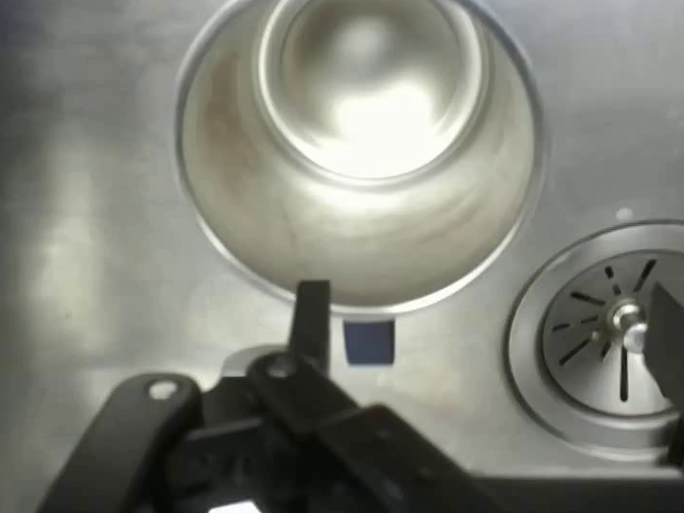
how far away is point <95, 262> from the camera in this shot
a. 11 centimeters
b. 30 centimeters
c. 18 centimeters
b
how far is point <22, 70> from point <230, 278> in real life
a. 11 centimeters
b. 24 centimeters
c. 34 centimeters
d. 16 centimeters
a
What distance separates point <22, 70> from the camera?
a. 43 centimeters
b. 16 centimeters
c. 26 centimeters
c
I need to know which is nearer the camera, point <646, 62> or point <230, 278>.
a. point <646, 62>
b. point <230, 278>
a
Point <76, 105> — depth?
a. 12 centimeters
b. 27 centimeters
b
distance from camera to point <5, 281>?
a. 50 centimeters
b. 30 centimeters
b
Please tell me the depth of point <130, 127> as seen from the camera.
a. 19 centimeters
b. 27 centimeters
b
Now find how far point <5, 281> is from point <76, 105>.
a. 3 centimeters
b. 4 centimeters
c. 6 centimeters
d. 8 centimeters
d
